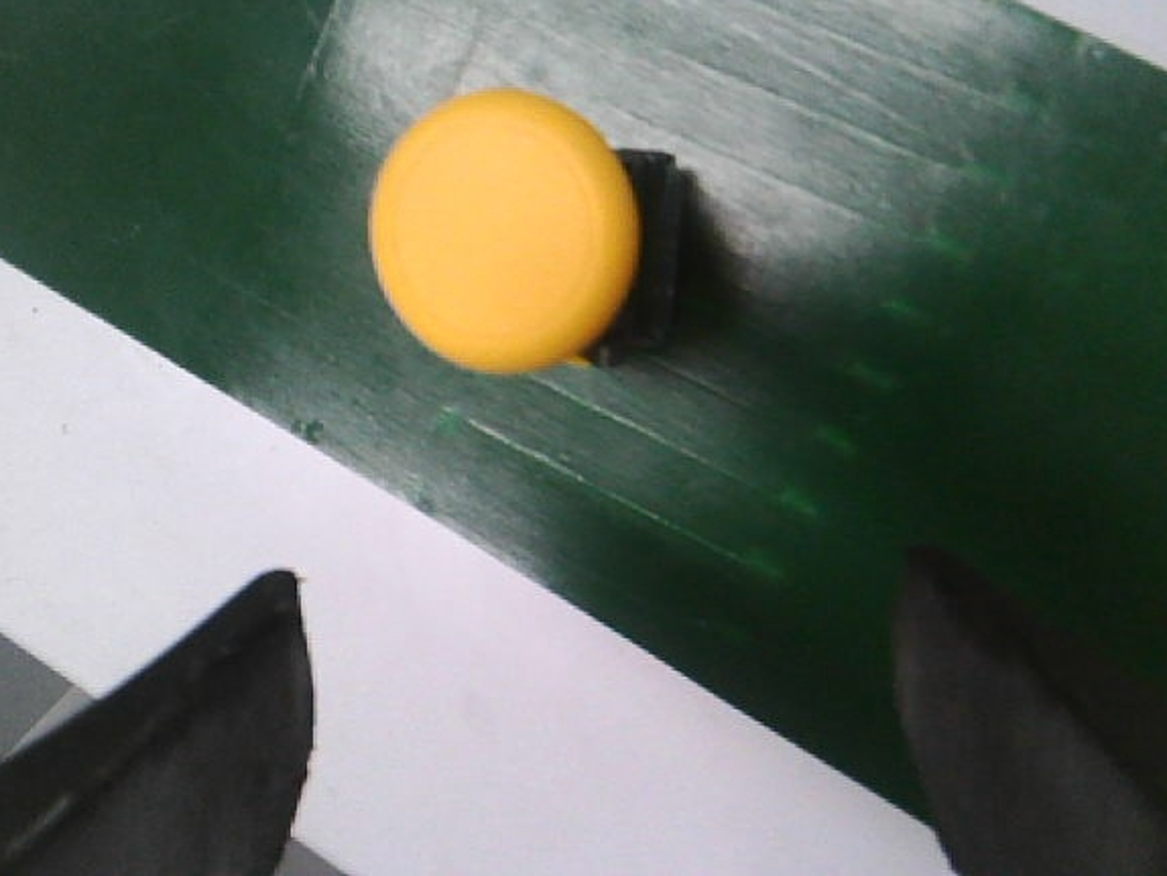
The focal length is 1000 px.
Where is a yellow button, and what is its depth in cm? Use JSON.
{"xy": [503, 214], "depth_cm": 13.5}
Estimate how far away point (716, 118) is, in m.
0.202
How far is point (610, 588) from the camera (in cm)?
21.4
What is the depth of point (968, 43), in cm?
19.0
